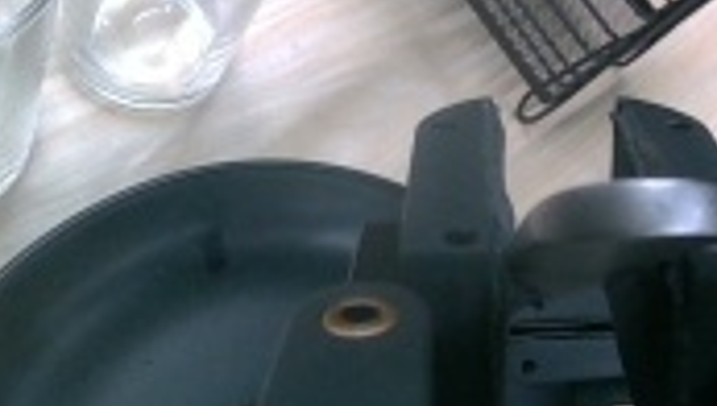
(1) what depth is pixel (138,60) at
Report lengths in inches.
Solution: 11.1 in.
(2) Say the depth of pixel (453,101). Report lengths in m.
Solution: 0.364 m.
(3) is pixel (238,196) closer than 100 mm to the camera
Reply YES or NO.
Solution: NO.
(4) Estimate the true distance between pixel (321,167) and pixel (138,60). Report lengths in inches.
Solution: 2.5 in.
